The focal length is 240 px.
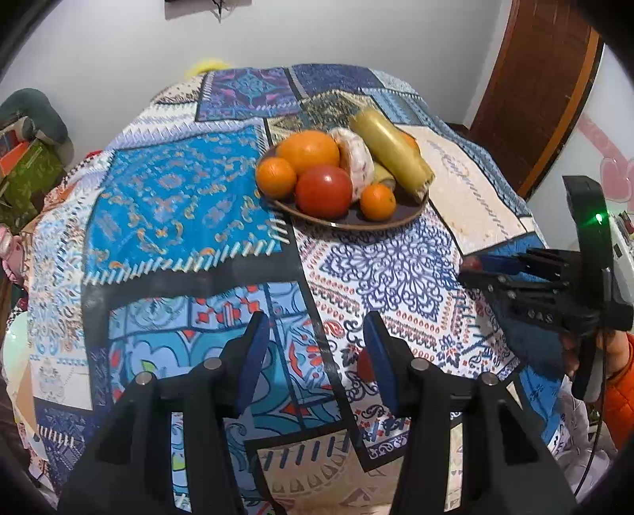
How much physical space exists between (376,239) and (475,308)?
0.119 m

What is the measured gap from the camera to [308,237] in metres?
0.223

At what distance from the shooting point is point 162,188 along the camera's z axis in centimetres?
23.0

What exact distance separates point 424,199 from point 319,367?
0.195 metres

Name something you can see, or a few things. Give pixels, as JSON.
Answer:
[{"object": "white wall", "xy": [356, 35]}, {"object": "brown wooden door", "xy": [534, 87]}]

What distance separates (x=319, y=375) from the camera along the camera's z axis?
15.2cm

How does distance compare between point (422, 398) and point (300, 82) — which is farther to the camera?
point (300, 82)

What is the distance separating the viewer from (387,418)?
0.433 feet

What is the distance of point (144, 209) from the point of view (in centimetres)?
20.7

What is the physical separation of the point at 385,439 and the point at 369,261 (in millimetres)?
148

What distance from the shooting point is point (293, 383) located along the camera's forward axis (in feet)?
0.488

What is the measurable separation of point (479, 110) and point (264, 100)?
2092 mm

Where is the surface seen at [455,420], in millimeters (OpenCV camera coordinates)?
(102, 122, 129)

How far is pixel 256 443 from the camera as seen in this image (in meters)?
0.117

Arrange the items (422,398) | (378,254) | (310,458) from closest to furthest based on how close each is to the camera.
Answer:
1. (422,398)
2. (310,458)
3. (378,254)

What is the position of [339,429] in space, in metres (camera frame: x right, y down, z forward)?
(0.014, 0.114, 0.129)

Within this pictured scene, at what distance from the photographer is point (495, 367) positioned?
0.510ft

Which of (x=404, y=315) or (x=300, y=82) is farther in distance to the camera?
(x=300, y=82)
